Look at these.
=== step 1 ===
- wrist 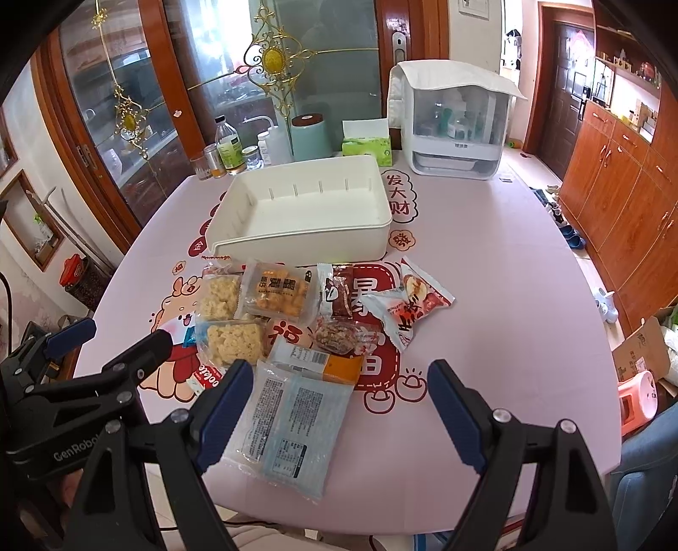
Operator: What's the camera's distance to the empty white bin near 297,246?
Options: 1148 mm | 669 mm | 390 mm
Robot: 390 mm
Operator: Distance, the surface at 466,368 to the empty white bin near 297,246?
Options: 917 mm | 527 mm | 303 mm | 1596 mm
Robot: 303 mm
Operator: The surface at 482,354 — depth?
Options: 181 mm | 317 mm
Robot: 317 mm
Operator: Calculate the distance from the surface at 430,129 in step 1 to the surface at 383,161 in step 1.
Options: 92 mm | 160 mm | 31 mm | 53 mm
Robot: 160 mm
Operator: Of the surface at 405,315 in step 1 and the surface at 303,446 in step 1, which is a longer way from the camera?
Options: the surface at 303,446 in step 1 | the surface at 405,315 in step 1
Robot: the surface at 405,315 in step 1
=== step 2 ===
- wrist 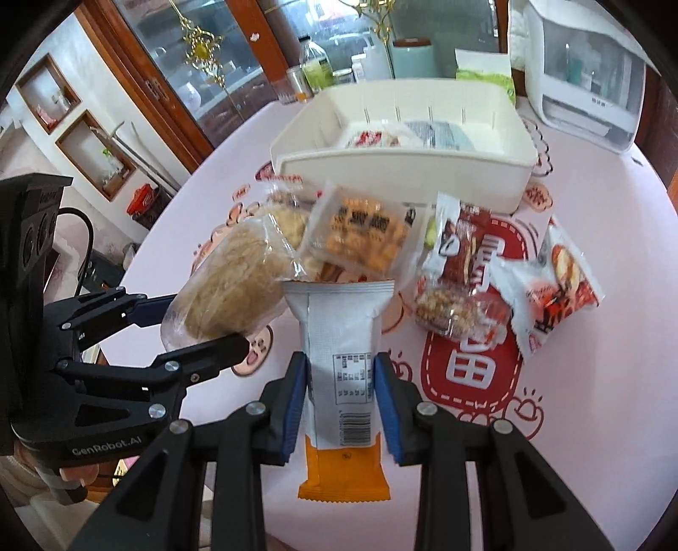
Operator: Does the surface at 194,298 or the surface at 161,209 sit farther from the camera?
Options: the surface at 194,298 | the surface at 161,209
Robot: the surface at 161,209
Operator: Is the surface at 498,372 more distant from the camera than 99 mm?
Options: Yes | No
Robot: Yes
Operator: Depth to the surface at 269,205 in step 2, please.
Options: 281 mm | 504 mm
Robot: 281 mm
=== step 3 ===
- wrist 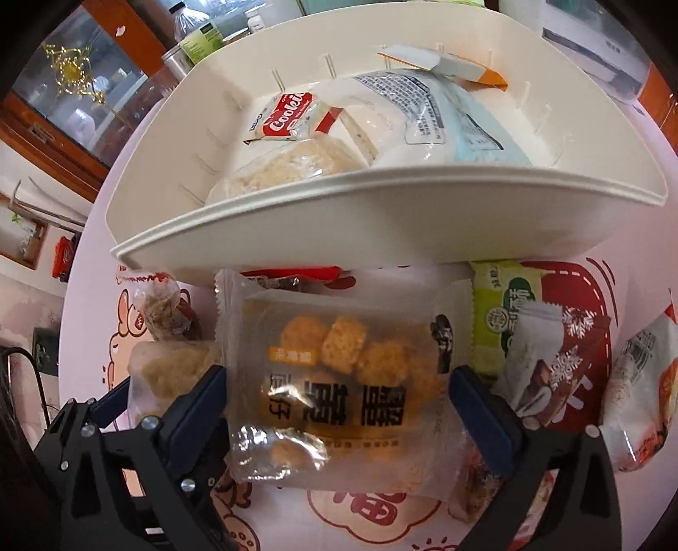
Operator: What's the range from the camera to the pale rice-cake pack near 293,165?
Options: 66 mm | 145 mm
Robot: 145 mm
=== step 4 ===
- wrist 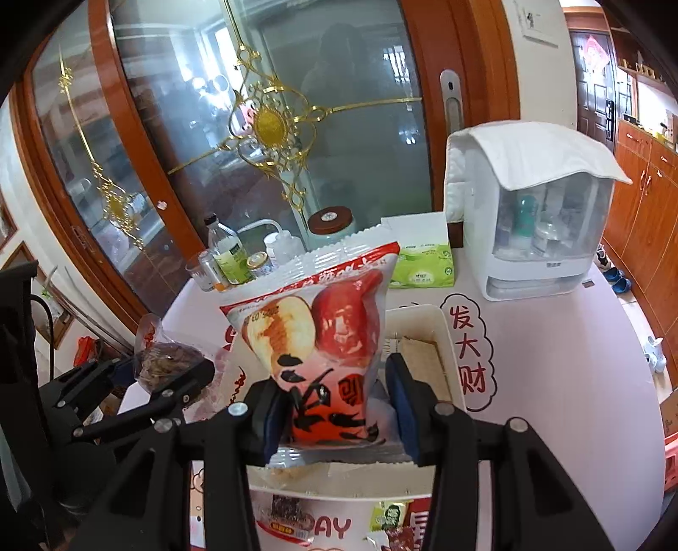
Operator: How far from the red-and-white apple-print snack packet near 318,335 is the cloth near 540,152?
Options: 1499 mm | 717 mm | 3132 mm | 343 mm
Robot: 343 mm
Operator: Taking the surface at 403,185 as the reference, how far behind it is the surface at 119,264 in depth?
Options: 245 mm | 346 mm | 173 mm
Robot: 346 mm
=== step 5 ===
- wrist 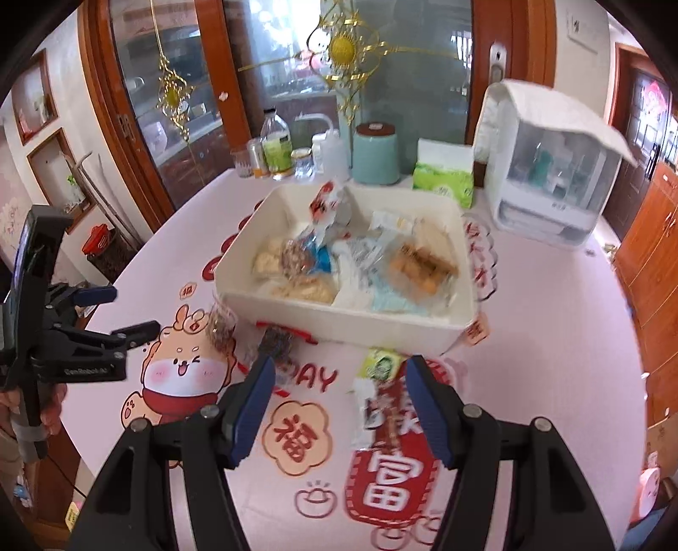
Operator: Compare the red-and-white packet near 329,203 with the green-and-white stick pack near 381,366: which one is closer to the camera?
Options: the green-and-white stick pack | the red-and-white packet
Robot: the green-and-white stick pack
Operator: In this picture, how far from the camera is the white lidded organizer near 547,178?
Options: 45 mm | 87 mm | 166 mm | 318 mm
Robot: 318 mm
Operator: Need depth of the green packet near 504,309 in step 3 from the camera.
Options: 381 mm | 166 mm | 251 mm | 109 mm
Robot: 109 mm
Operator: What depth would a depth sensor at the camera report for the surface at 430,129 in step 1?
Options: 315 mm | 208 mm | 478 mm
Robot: 478 mm
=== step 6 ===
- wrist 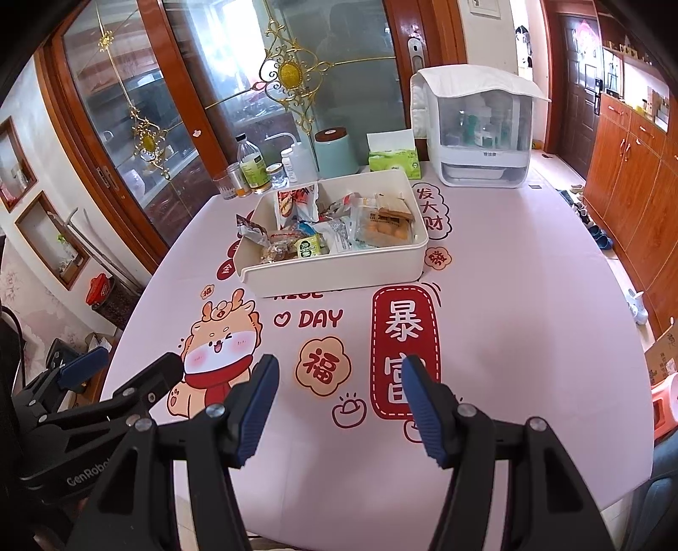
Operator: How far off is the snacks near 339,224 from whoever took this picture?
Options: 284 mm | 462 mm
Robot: 462 mm
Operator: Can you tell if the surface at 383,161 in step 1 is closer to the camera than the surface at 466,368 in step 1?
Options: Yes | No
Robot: No
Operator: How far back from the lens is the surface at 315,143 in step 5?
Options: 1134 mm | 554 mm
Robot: 554 mm
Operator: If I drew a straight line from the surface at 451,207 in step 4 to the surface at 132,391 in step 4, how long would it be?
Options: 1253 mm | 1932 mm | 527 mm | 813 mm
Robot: 813 mm
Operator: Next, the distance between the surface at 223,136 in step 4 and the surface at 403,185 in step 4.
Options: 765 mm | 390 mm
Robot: 390 mm
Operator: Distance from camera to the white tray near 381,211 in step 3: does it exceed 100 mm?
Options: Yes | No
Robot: No
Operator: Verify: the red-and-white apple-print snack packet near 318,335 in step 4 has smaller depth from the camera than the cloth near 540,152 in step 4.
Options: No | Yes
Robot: Yes
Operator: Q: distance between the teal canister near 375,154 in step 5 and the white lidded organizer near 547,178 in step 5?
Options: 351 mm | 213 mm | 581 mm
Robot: 351 mm
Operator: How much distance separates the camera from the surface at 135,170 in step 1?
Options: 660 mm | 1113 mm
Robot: 1113 mm
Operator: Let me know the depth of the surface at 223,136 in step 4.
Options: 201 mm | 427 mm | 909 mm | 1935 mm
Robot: 427 mm
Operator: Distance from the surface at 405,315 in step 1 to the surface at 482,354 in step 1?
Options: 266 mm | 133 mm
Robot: 133 mm
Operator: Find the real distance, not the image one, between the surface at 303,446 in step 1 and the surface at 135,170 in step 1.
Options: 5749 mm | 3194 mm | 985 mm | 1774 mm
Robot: 1774 mm
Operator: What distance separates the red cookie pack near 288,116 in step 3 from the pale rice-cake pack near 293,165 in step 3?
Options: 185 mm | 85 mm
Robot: 85 mm
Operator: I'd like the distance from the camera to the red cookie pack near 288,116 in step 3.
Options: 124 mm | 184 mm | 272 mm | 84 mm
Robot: 184 mm
